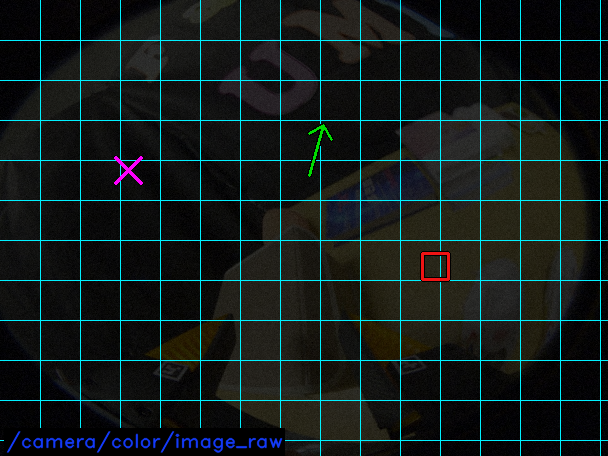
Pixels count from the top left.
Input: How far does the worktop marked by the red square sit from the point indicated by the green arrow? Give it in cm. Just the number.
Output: 62.9
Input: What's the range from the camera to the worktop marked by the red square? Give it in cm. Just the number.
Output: 28.5
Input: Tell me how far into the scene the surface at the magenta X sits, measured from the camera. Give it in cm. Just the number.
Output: 54.3
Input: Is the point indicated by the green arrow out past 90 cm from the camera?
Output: No.
